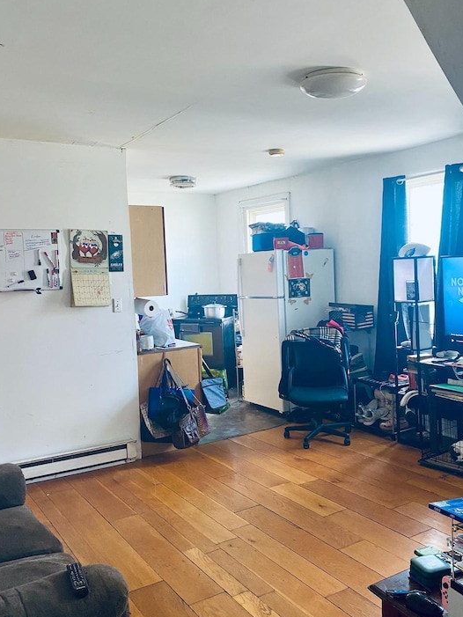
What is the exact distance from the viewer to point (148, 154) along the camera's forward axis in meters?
4.61

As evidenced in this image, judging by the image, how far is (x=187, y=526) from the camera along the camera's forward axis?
314cm

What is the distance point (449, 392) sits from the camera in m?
3.87

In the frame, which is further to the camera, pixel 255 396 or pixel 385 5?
pixel 255 396

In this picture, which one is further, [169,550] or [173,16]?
[169,550]

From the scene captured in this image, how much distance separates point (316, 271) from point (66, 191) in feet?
8.48

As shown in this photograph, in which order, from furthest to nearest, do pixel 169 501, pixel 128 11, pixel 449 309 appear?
pixel 449 309 > pixel 169 501 > pixel 128 11

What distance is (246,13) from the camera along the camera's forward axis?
6.90 ft

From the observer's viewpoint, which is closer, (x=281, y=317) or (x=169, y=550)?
(x=169, y=550)

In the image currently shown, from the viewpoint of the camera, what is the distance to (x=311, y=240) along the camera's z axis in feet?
18.2

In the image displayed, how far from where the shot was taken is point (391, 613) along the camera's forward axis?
5.37 ft

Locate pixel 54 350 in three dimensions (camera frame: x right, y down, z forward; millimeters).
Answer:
(-1293, 308, 3966)

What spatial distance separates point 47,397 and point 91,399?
1.08 ft

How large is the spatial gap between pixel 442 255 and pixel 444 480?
67.3 inches

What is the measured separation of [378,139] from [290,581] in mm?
3354

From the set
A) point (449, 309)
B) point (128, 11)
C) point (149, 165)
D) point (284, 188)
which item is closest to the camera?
point (128, 11)

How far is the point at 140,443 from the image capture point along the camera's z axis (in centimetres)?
437

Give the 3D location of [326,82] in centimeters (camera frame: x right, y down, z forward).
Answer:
(48, -116, 283)

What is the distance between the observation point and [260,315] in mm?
5406

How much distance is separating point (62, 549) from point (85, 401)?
2072mm

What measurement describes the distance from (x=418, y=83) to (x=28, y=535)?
9.69ft

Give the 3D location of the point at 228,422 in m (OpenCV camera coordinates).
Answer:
(-0.03, 1.09, 5.22)

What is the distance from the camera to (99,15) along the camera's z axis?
2.06 metres
